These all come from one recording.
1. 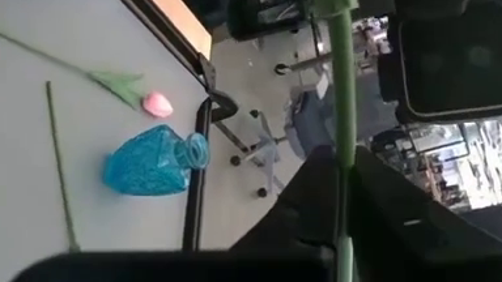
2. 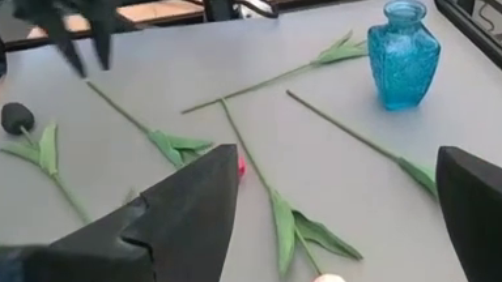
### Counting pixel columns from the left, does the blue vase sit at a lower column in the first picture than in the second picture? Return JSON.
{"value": "yes"}

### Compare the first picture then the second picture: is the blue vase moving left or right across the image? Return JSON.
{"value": "right"}

